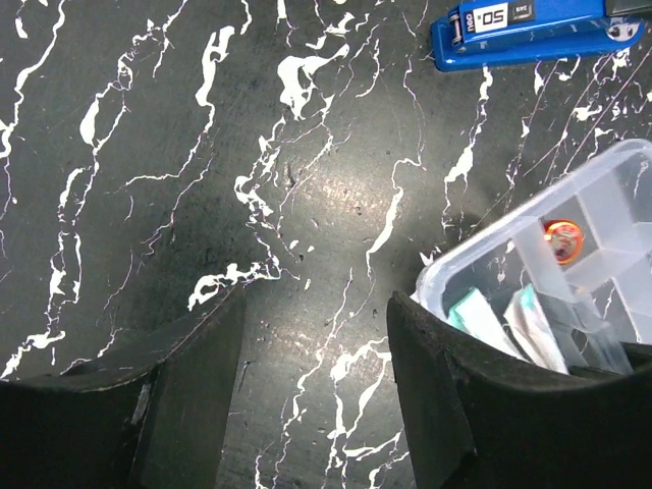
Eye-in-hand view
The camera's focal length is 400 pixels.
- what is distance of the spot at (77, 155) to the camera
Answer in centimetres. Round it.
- roughly 24 centimetres
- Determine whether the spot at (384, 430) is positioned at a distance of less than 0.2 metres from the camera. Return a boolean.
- false
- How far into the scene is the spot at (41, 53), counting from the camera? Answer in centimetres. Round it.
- roughly 24 centimetres
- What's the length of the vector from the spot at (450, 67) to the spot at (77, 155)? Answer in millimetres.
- roughly 245 millimetres
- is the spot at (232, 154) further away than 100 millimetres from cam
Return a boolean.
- true
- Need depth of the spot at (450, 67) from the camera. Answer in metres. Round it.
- roughly 0.26 metres
